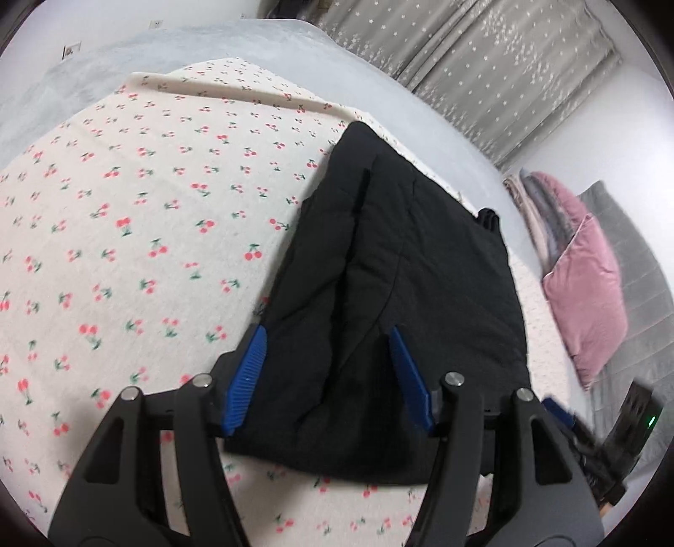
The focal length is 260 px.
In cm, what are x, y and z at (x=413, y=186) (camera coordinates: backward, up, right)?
(-21.1, 7.1, 7.6)

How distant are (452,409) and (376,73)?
1251 mm

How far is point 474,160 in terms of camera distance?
35.58 inches

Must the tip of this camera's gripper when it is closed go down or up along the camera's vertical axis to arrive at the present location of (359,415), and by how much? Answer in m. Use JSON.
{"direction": "down", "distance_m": 0.037}

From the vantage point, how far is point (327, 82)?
0.53 m

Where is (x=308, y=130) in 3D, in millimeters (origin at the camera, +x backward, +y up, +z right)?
(-337, 199, -25)

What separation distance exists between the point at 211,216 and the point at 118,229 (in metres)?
0.08

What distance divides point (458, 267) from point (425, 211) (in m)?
0.05

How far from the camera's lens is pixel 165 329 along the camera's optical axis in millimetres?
145

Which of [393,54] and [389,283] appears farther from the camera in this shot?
[393,54]

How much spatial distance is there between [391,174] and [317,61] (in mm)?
696

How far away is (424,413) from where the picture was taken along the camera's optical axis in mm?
66

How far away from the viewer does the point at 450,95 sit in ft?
5.54

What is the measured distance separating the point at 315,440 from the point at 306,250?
0.11m

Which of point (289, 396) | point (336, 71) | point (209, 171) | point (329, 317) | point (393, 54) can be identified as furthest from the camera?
point (393, 54)

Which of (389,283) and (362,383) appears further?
(389,283)

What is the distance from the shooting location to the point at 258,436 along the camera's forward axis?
0.10 meters

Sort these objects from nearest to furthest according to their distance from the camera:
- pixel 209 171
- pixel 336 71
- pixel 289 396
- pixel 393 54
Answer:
1. pixel 289 396
2. pixel 209 171
3. pixel 336 71
4. pixel 393 54

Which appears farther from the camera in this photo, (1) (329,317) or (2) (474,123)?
(2) (474,123)

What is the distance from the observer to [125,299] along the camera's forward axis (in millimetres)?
137

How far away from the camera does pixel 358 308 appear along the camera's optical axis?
0.460 feet

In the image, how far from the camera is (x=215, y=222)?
201 mm

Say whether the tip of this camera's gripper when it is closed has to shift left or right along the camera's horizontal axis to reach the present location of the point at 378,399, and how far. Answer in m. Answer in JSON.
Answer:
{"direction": "right", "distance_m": 0.026}

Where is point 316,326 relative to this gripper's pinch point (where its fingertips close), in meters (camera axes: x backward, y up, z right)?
(-0.004, 0.004, -0.005)

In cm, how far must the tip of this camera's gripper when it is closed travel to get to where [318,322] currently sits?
0.8

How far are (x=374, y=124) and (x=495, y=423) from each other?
504mm

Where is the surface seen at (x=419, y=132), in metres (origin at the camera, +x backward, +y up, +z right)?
(-0.649, 0.396, 0.272)
